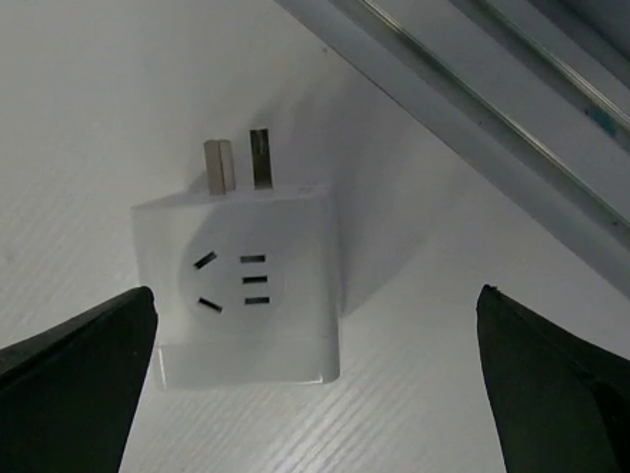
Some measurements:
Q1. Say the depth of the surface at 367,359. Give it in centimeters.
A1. 23.3 cm.

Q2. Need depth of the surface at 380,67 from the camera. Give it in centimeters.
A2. 21.4 cm.

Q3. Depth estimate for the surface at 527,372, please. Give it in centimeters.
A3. 10.8 cm.

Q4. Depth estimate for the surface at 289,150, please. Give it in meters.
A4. 0.220 m.

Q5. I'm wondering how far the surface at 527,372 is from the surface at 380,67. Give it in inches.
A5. 5.6 in.

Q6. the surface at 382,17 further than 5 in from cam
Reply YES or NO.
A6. YES.

